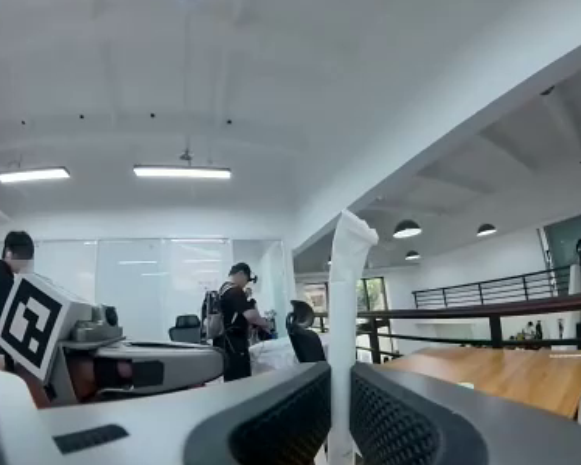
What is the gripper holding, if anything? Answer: It is holding a long, thin object in a white wrapper.
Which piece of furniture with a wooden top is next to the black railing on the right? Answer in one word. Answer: Table
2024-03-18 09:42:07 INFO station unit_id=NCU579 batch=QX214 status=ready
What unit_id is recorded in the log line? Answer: The recorded unit_id is NCU579.
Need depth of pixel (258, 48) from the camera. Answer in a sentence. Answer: Looking through the camera, pixel (258, 48) is about 242 cm away.
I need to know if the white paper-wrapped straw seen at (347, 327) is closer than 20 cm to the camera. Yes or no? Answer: Yes.
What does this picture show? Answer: A wide-angle view from a gripper in a bright, white-ceilinged indoor space, with a long white wrapped object between its dark textured fingers, people in black on the left and a wooden table on the right.
